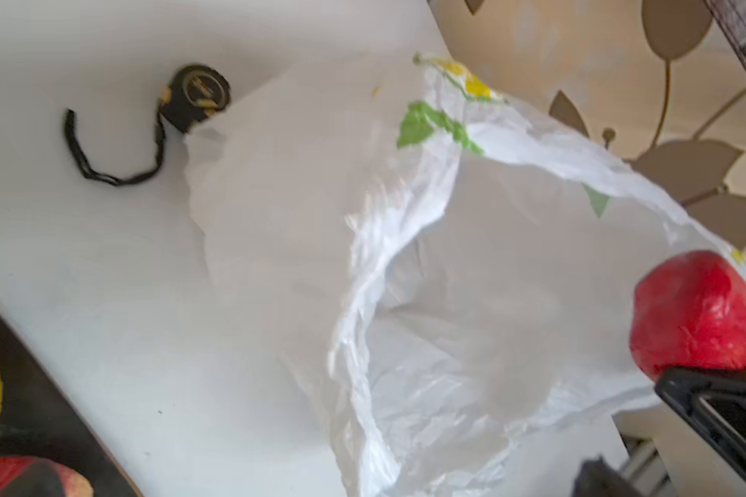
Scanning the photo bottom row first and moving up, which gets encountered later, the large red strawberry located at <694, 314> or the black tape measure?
the black tape measure
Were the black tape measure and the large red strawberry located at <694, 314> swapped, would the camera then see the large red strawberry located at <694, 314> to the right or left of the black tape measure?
left
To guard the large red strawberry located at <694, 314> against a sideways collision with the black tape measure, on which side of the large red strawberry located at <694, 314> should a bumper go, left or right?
left
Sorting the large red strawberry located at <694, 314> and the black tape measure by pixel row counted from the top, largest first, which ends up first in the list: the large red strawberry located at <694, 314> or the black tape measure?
the large red strawberry
